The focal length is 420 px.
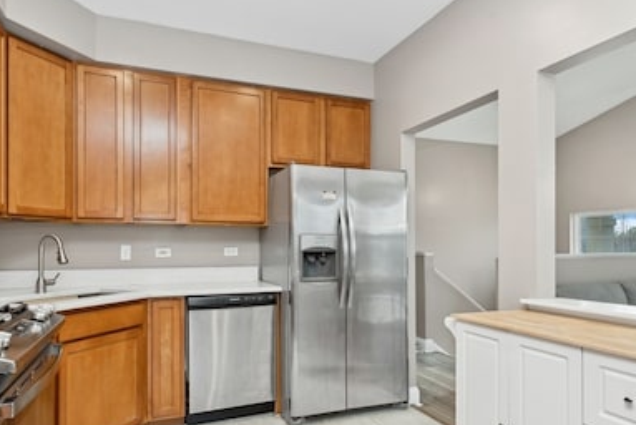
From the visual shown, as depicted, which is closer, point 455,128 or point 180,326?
point 180,326

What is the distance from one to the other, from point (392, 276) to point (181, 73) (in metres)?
2.12

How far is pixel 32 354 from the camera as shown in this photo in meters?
1.31

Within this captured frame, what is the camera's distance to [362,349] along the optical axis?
9.76 feet

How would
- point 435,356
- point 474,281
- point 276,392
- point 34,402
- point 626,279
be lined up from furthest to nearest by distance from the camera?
point 474,281 > point 435,356 > point 626,279 > point 276,392 > point 34,402

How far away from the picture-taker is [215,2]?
108 inches

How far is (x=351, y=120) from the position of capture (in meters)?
3.67

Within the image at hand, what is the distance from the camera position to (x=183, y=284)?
310cm

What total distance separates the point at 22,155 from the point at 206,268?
4.93ft

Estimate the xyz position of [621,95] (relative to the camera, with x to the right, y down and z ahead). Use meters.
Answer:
(3.63, -1.38, 5.47)

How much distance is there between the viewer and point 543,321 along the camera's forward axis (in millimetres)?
1833

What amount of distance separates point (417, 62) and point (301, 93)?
0.91 meters

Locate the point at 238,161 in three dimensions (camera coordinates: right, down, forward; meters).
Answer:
(-0.62, -0.37, 3.22)

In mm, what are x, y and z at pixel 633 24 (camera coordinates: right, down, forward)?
(1245, -740, 1829)

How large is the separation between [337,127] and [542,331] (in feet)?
7.87

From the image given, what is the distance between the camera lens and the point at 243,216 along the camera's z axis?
3.20m

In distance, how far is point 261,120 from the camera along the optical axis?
331 cm

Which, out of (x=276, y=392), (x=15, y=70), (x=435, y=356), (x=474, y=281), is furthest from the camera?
(x=474, y=281)

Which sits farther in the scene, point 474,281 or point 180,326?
point 474,281

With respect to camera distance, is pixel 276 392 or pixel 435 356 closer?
pixel 276 392

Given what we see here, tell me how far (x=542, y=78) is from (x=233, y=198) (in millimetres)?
2075

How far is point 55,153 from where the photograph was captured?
2.57m

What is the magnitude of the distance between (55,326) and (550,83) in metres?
2.57
